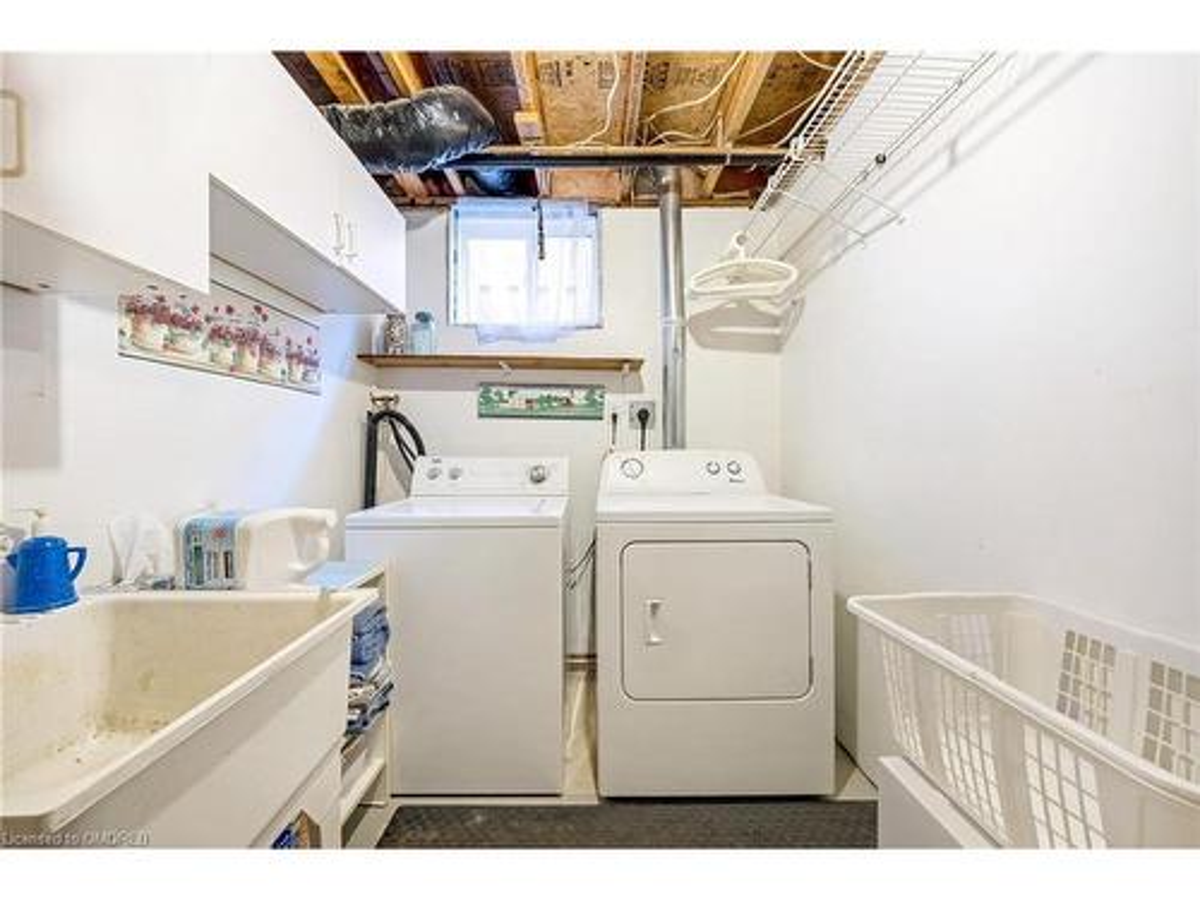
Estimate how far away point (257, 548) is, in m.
1.19
